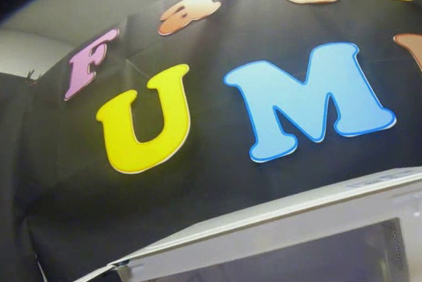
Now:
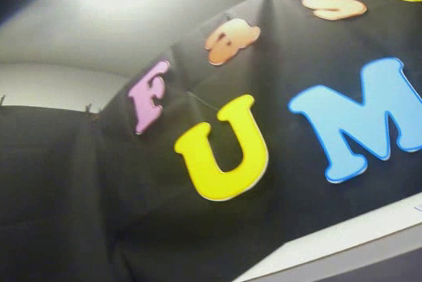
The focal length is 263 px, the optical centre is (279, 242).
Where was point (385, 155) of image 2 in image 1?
[319, 137]
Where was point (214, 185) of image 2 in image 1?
[128, 157]
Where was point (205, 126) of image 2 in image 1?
[132, 93]
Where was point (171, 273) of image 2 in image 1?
[75, 254]
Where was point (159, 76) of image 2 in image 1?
[104, 44]
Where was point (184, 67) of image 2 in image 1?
[132, 36]
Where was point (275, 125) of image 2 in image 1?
[206, 98]
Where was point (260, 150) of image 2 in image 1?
[182, 121]
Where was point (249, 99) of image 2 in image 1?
[184, 68]
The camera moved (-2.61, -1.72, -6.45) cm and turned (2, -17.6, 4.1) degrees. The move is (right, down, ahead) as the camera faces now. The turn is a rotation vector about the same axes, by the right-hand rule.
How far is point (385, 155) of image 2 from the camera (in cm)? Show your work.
Match in image 1: (319, 137)
Lens distortion: too large to triangulate
Depth by eye ≈ 53.2 cm
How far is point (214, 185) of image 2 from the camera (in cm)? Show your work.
Match in image 1: (128, 157)
Lens distortion: too large to triangulate
Depth by eye ≈ 71.2 cm
